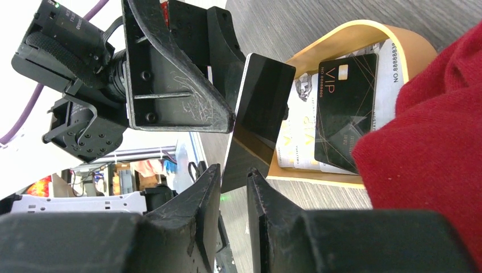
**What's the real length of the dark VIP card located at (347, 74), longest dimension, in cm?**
8.4 cm

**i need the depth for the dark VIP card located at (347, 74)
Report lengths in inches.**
7.2 in

